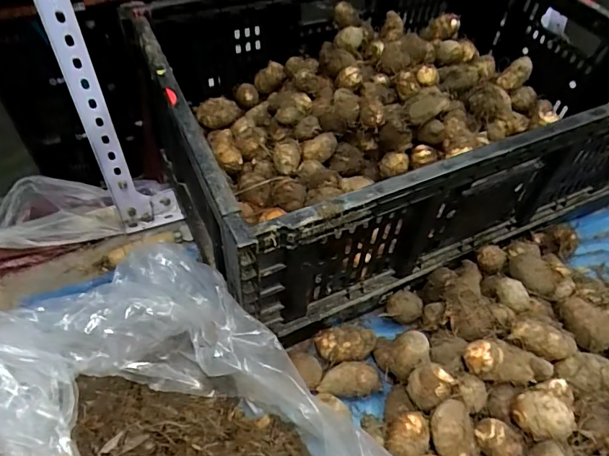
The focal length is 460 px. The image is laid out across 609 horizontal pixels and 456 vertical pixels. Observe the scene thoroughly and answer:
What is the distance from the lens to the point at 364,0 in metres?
0.68

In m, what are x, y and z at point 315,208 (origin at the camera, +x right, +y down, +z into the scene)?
(0.009, -0.016, 0.366)

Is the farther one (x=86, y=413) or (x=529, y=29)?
(x=529, y=29)

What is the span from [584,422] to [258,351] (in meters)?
0.29

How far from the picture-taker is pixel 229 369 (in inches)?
16.00

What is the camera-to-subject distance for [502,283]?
52.7cm

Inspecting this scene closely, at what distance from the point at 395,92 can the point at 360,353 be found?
0.35 m

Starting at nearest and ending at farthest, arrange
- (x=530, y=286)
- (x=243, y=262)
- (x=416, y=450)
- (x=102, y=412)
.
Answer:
(x=243, y=262) < (x=416, y=450) < (x=102, y=412) < (x=530, y=286)

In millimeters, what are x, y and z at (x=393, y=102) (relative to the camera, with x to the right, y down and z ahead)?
(122, -171, 625)

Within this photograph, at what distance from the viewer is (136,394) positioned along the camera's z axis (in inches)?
18.22

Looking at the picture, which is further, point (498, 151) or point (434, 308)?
point (434, 308)

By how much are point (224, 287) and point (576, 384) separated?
34.4cm

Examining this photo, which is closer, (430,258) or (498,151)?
(498,151)

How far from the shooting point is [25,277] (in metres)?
0.61

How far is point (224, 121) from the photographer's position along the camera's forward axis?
676mm

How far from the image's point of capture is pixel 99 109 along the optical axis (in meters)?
0.57

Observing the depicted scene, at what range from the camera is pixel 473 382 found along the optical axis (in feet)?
1.38

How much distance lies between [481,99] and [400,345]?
33.6 centimetres

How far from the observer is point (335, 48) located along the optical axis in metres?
0.67

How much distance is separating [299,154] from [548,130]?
0.921 ft

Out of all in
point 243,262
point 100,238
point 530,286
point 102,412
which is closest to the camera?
point 243,262

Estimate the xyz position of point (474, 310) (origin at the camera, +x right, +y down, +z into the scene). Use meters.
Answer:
(0.172, 0.083, 0.463)

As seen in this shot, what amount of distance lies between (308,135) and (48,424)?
1.397 ft
